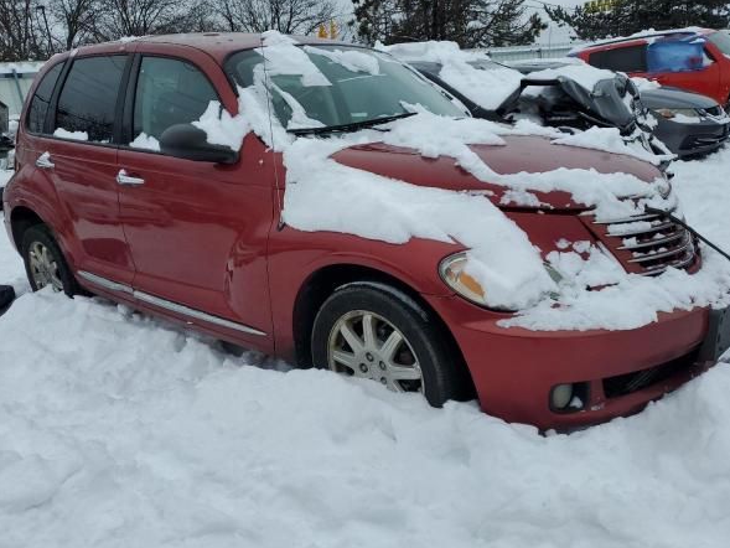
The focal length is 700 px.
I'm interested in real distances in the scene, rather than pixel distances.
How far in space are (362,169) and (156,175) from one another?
1.17 m

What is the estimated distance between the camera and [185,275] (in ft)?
11.4

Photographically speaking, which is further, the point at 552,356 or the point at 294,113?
the point at 294,113

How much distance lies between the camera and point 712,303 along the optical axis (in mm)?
2681

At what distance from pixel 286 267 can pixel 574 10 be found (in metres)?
32.0

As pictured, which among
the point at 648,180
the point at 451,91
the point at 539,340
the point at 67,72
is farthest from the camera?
the point at 451,91

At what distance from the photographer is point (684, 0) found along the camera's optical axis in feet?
92.3

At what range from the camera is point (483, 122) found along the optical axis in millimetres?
3581

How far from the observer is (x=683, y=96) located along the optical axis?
352 inches

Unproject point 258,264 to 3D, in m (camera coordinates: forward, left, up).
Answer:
(3.06, 0.47, 0.04)

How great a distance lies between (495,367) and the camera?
2.45 m

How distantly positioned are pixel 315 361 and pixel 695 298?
154 cm

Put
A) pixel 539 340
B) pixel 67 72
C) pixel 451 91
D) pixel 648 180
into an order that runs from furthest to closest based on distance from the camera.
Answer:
1. pixel 451 91
2. pixel 67 72
3. pixel 648 180
4. pixel 539 340

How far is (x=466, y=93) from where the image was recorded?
6785 millimetres

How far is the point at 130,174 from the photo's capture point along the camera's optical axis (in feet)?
12.0

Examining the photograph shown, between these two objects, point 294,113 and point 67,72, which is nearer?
point 294,113

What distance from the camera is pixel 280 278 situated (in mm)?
2986

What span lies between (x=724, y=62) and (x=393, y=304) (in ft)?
33.1

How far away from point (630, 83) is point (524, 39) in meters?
23.2

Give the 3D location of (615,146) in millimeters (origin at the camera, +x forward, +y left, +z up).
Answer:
(3165, -1142, 579)

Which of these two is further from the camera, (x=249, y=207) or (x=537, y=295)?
(x=249, y=207)

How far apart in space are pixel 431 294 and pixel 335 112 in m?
1.32

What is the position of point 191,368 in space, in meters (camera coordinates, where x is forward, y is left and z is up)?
(3.51, 0.87, -0.48)
